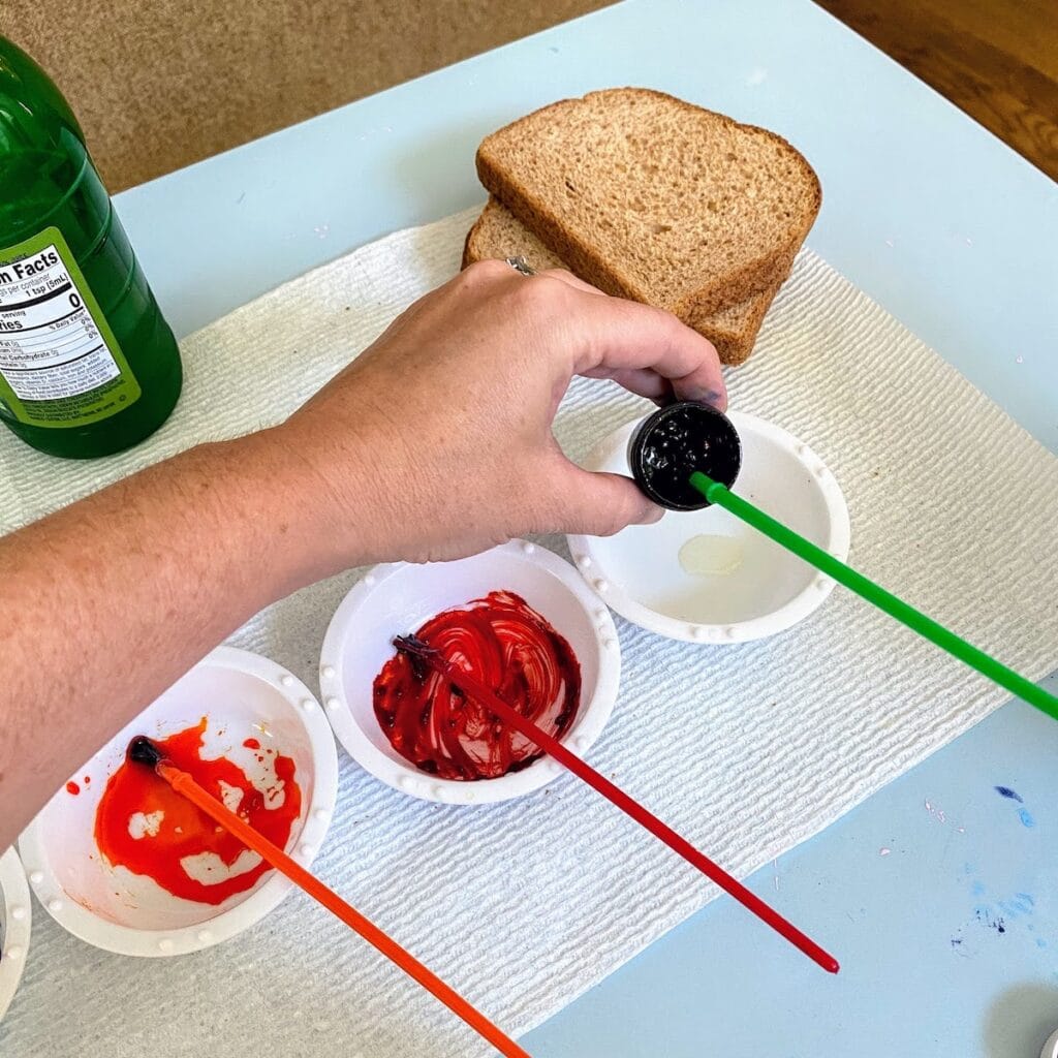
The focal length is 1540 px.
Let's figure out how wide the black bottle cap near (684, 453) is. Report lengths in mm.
It's about 31 millimetres across.
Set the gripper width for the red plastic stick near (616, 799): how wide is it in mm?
Something like 4 millimetres.
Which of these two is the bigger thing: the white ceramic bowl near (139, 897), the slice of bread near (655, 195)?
The slice of bread comes out bigger.
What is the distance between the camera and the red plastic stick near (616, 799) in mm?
Approximately 411 millimetres.
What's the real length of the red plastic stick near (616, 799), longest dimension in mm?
Somewhere around 146 millimetres.
